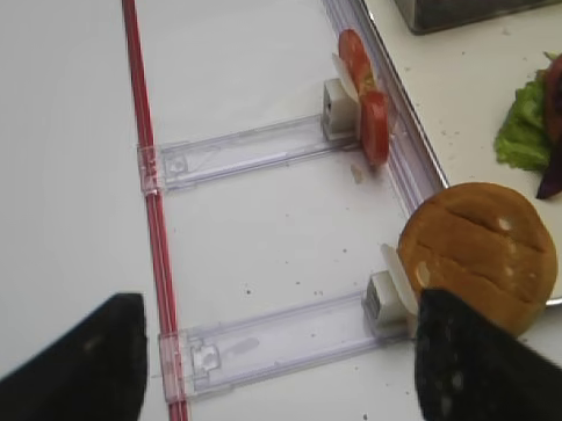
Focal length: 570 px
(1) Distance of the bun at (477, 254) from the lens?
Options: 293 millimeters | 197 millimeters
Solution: 293 millimeters
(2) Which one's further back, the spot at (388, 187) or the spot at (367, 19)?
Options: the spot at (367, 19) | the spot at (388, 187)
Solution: the spot at (367, 19)
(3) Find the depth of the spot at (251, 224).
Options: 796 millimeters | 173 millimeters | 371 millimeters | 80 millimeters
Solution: 371 millimeters
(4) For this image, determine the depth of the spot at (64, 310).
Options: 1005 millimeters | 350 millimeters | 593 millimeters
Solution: 350 millimeters
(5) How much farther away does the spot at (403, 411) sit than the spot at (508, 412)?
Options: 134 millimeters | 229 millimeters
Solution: 229 millimeters
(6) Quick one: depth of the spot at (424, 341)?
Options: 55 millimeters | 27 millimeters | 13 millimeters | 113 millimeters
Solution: 113 millimeters
